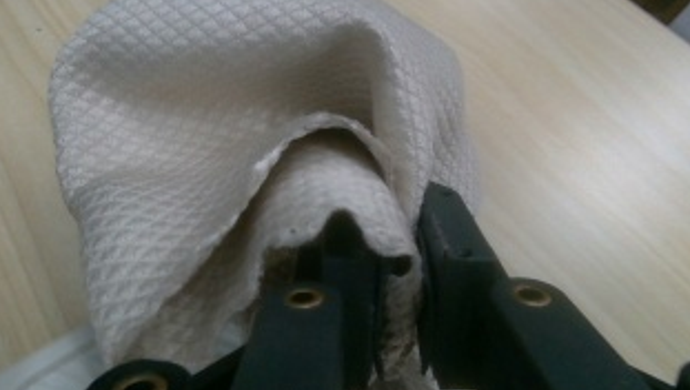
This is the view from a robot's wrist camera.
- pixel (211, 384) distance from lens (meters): 0.06
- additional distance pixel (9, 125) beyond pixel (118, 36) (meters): 0.09
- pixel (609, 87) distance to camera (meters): 0.26
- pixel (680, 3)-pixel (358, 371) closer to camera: pixel (358, 371)
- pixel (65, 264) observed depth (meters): 0.15
